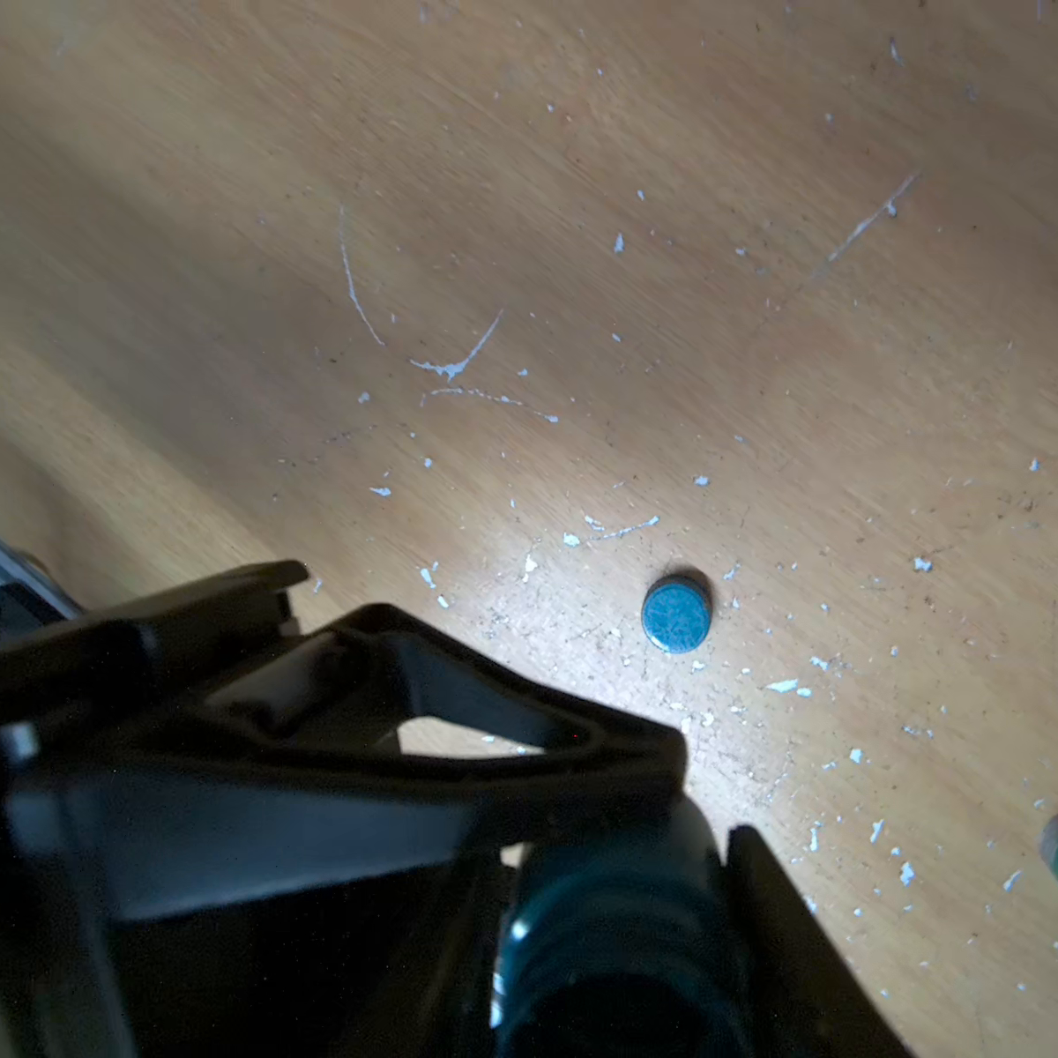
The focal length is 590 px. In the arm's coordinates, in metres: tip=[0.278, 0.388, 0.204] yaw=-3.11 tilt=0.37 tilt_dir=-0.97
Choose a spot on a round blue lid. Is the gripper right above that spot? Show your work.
Round blue lid: at (677, 604)
Where the gripper would land: (600, 862)
Gap right in the image ≈ -0.002 m
Gap up in the image ≈ -0.011 m (measured in the arm's xy plane; from this camera angle, the point appears above the landing spot)
Image right, in the arm's axes = (cos(yaw), sin(yaw)) = (cos(-3.11), sin(-3.11)) = (-1.000, -0.032)
Image up, in the arm's axes = (-sin(yaw), cos(yaw)) = (0.032, -1.000)
Move = gap right · image right + gap up · image up = -0.002 · (-1.000, -0.032) + (-0.011) · (0.032, -1.000) = (0.002, 0.011) m
New position = tip + move = (0.278, 0.388) + (0.002, 0.011) = (0.280, 0.399) m
Distance to move = √(0.002² + 0.011²) = 0.011 m
Lined up (within 0.02 m)? 0.011 < 0.02, so yes
